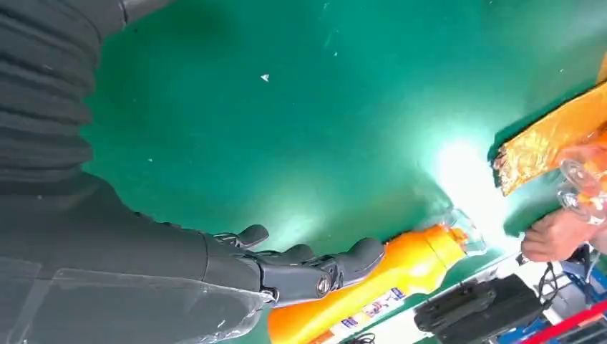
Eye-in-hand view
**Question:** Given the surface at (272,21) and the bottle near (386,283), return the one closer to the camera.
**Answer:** the surface at (272,21)

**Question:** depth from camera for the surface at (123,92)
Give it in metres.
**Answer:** 0.173 metres

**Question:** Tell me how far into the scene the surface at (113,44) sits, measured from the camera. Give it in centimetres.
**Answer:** 15.5 centimetres

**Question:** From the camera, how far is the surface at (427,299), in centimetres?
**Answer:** 70.7 centimetres

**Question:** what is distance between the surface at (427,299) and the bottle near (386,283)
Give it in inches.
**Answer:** 16.4 inches

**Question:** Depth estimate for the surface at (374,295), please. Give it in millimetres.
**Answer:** 373 millimetres

